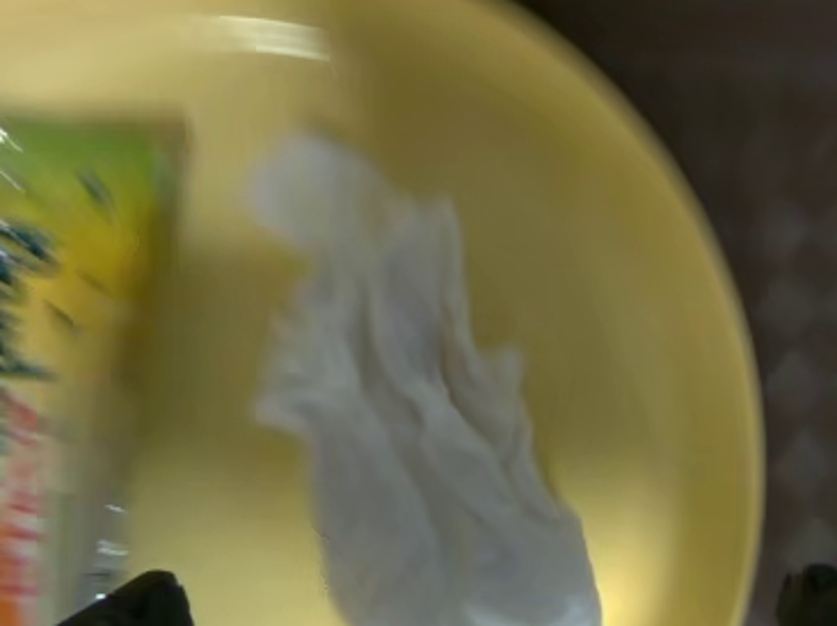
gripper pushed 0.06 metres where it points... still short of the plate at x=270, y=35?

Yep.

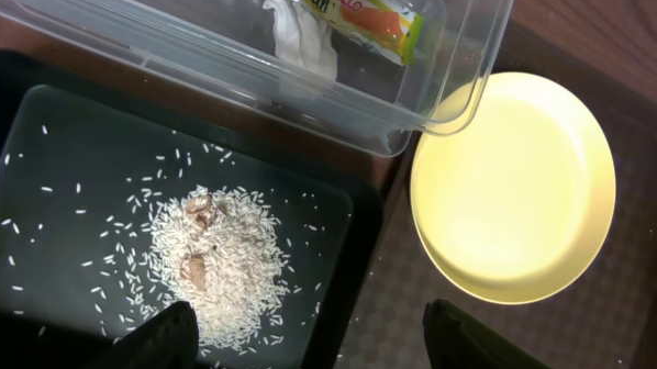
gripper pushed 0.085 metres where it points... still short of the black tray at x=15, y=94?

Yep.

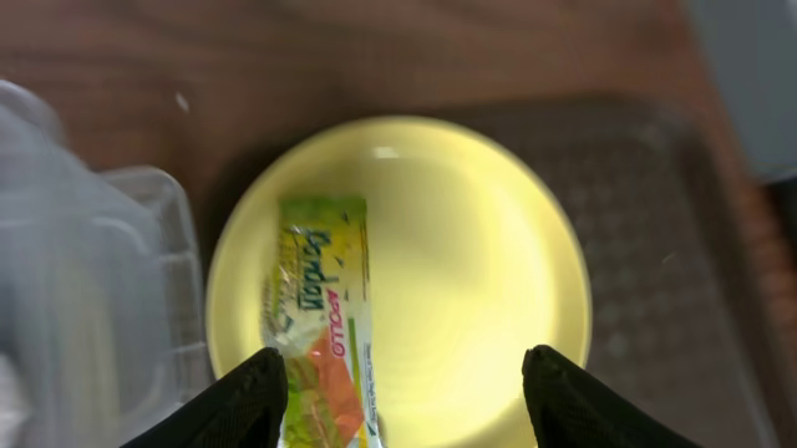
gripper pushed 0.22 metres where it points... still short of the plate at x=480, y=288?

Nope.

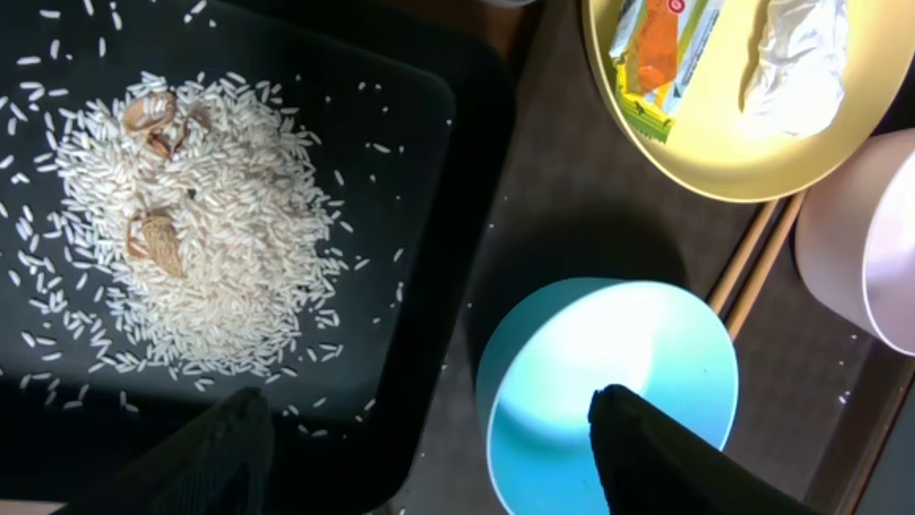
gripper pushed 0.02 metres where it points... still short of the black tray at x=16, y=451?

Yep.

